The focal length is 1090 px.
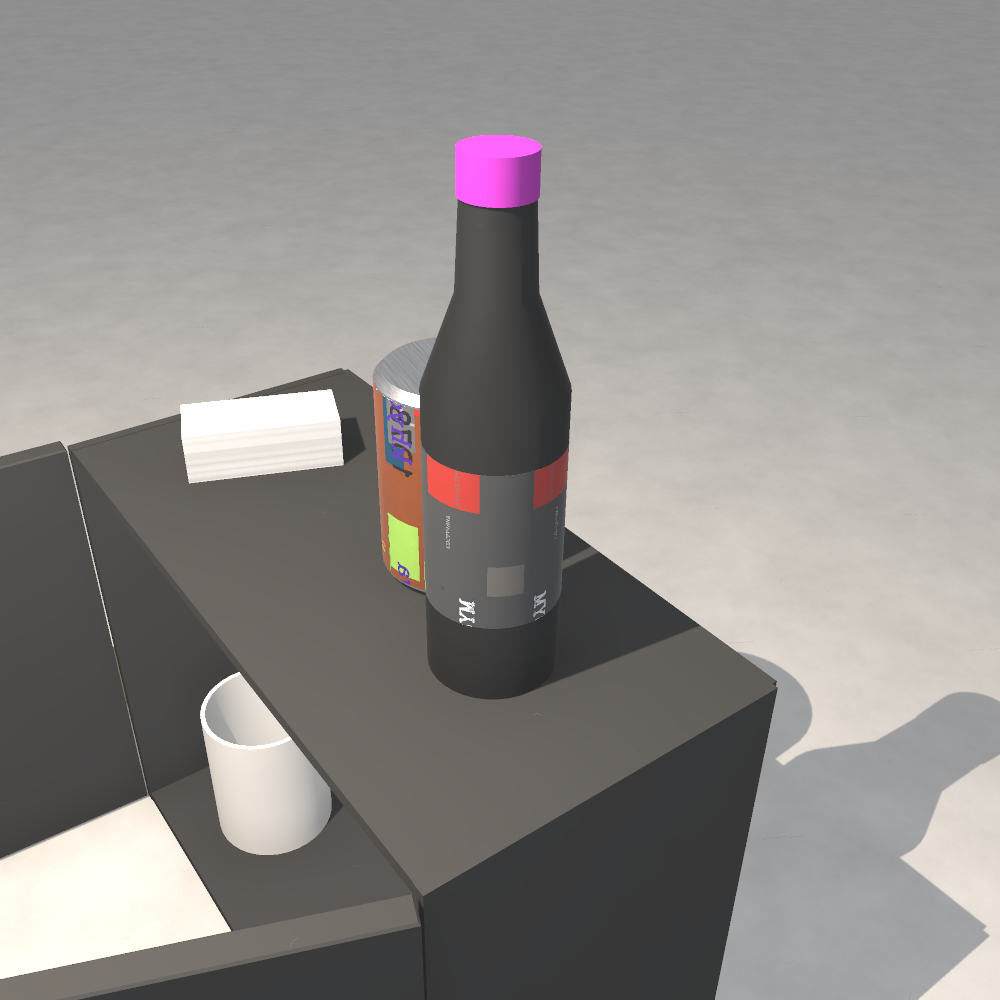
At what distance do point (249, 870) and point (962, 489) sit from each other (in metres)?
0.861

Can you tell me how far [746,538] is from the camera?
43.98 inches

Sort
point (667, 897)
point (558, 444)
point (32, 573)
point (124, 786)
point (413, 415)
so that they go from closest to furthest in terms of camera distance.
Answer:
point (558, 444) < point (413, 415) < point (667, 897) < point (32, 573) < point (124, 786)

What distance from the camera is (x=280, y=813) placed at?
74.7cm

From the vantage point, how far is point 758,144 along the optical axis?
240.6 centimetres

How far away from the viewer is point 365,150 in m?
2.324

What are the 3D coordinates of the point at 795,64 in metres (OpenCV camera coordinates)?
(0.855, -1.260, 3.148)

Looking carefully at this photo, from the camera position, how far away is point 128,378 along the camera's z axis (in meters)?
1.404

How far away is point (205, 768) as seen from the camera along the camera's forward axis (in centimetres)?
83.4

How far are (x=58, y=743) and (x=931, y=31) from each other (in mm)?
3793

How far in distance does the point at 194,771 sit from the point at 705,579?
506 mm

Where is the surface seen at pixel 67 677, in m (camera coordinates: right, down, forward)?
(-0.290, 0.119, 0.729)

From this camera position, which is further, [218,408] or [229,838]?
[229,838]

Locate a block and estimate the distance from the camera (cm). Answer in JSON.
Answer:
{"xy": [261, 435], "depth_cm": 62.0}

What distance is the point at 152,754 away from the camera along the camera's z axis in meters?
0.797

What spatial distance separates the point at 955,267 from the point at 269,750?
4.908 feet

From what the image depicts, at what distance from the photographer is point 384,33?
347.8 centimetres

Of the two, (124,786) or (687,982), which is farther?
(124,786)
